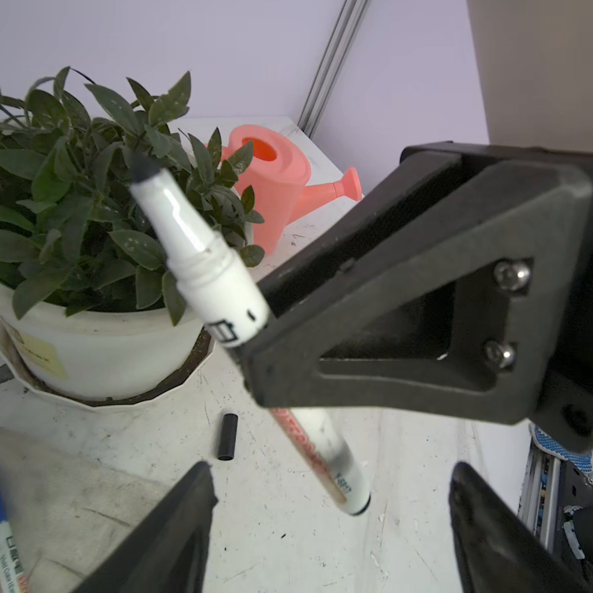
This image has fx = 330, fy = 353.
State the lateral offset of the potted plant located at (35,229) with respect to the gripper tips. It's 0.13 m left.
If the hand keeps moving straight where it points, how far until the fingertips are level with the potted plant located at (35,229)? That'd be 0.08 m.
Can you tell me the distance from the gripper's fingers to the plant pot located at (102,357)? Something like 0.18 m.
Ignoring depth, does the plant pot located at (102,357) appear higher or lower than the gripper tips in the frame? In the frame, the plant pot located at (102,357) appears higher than the gripper tips.
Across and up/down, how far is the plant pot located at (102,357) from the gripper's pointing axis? Go 0.14 m left and 0.04 m down.
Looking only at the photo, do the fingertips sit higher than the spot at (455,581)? Yes.
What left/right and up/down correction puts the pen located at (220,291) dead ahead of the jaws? About 0.02 m left and 0.06 m up.
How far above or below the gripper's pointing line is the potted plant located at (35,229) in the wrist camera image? You need 0.05 m up.
